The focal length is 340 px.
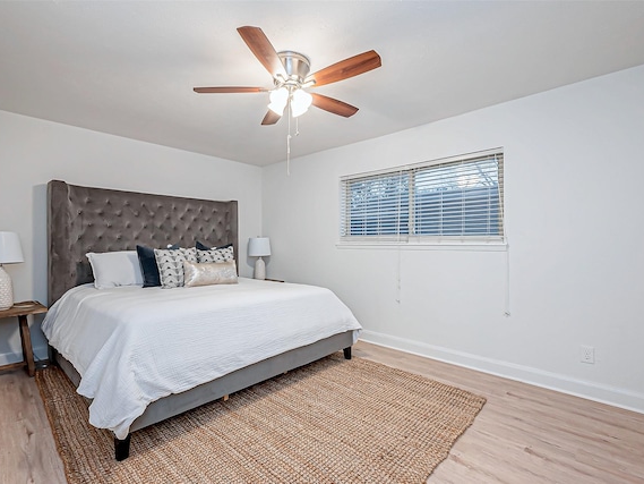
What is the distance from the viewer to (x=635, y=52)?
83.8 inches

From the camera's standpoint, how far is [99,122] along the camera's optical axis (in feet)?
10.8

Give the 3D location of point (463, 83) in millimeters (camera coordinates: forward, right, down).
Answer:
(2519, 1058, -1185)

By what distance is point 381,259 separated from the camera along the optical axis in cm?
373

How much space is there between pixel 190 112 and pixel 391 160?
2057 mm

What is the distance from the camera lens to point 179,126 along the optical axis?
3386mm

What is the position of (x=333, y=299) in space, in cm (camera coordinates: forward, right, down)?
(310, 10, 53)

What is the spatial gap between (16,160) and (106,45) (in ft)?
6.22

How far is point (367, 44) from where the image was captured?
203 centimetres

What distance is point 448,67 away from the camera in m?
2.30

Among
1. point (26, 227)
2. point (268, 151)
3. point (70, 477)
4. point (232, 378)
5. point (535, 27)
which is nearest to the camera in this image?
point (70, 477)

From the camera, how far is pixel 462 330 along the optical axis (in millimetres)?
3126

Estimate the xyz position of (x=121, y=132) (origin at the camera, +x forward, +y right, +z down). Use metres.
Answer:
(3.55, -2.12, -1.16)

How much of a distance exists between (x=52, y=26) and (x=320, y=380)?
9.48 ft

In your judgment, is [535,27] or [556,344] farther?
[556,344]

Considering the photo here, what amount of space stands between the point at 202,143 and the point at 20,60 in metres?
1.87

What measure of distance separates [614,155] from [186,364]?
10.5 ft

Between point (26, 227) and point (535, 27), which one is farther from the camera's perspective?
point (26, 227)

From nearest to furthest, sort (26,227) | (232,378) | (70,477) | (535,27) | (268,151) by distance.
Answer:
1. (70,477)
2. (535,27)
3. (232,378)
4. (26,227)
5. (268,151)

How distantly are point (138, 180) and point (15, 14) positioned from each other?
7.35 feet

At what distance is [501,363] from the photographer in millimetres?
2879

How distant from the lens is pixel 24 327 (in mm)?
2815

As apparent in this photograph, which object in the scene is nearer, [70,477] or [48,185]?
[70,477]
